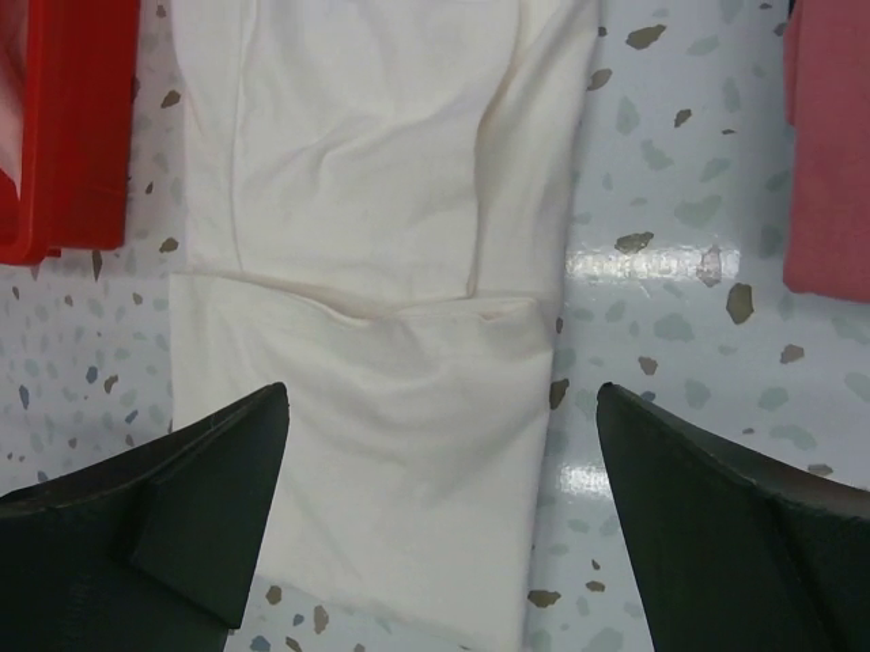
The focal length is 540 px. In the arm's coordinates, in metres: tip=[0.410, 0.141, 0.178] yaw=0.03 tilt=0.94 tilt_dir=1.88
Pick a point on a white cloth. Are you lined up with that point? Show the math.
White cloth: at (378, 143)
Where the gripper would land, going straight down: (544, 371)
Offset right in the image ~ -0.104 m
Offset up in the image ~ 0.139 m
Image right, in the arm's axes = (cos(yaw), sin(yaw)) = (cos(0.03), sin(0.03)) = (1.000, 0.030)
Image up, in the arm's axes = (-sin(yaw), cos(yaw)) = (-0.030, 1.000)
Move = offset right * image right + offset up * image up = -0.104 * (1.000, 0.030) + 0.139 * (-0.030, 1.000) = (-0.108, 0.136) m
Target = tip + move = (0.410, 0.141) + (-0.108, 0.136) = (0.302, 0.277) m
Distance to move = sqrt((-0.108)**2 + 0.136**2) = 0.174 m
Lined up (within 0.02 m)? 0.174 >= 0.02, so no
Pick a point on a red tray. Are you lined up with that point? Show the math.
Red tray: at (83, 40)
Where the gripper would land, going straight down: (544, 371)
Offset right in the image ~ -0.302 m
Offset up in the image ~ 0.218 m
Image right, in the arm's axes = (cos(yaw), sin(yaw)) = (cos(0.03), sin(0.03)) = (1.000, 0.030)
Image up, in the arm's axes = (-sin(yaw), cos(yaw)) = (-0.030, 1.000)
Move = offset right * image right + offset up * image up = -0.302 * (1.000, 0.030) + 0.218 * (-0.030, 1.000) = (-0.309, 0.209) m
Target = tip + move = (0.410, 0.141) + (-0.309, 0.209) = (0.101, 0.350) m
Distance to move = sqrt((-0.309)**2 + 0.209**2) = 0.373 m
Lined up (within 0.02 m)? 0.373 >= 0.02, so no
